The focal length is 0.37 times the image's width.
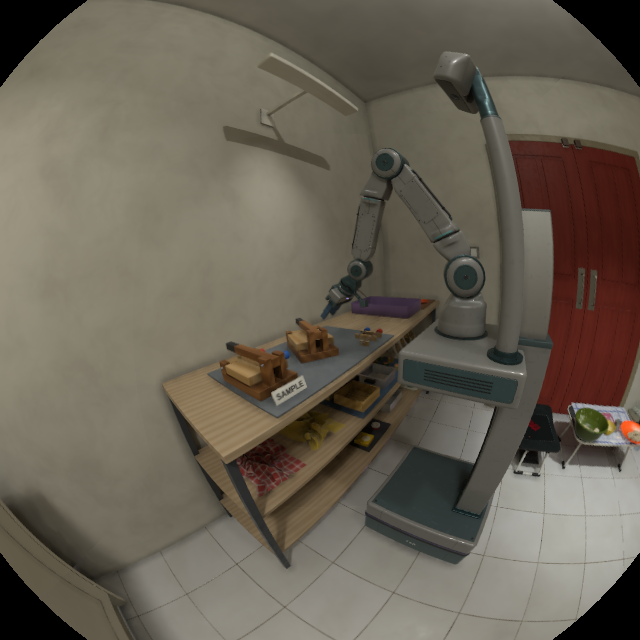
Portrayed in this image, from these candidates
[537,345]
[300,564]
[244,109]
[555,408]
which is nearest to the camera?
[537,345]

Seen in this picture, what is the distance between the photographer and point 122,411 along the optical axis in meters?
0.567

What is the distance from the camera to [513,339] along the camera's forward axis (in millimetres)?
374

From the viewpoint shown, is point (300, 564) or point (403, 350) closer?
point (403, 350)

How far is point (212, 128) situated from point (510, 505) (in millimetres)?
2233

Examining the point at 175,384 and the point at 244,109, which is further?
the point at 244,109

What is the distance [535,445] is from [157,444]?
1.800 meters

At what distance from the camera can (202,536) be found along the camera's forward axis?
0.720 meters

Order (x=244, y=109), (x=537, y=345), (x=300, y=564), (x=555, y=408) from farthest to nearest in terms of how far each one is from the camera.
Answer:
(x=555, y=408) > (x=244, y=109) > (x=300, y=564) > (x=537, y=345)

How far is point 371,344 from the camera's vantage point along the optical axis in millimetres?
906

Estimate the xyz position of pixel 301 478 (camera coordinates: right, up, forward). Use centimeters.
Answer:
(-6.1, -52.5, 66.8)

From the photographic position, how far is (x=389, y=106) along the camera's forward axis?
4.670 ft

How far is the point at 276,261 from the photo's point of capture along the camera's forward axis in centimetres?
105.2

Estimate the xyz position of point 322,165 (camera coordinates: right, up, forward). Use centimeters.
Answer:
(1.5, 91.9, 121.4)

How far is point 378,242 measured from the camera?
5.953 feet

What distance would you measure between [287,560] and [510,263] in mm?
1212

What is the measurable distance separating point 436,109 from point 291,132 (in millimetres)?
1289

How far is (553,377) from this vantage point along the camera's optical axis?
114.2cm

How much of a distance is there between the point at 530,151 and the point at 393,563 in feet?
8.194

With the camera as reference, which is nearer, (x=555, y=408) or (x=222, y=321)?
(x=222, y=321)

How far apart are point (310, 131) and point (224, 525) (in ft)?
7.225

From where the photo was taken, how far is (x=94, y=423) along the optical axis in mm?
479

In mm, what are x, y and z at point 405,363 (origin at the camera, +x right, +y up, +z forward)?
(197, -100, 518)
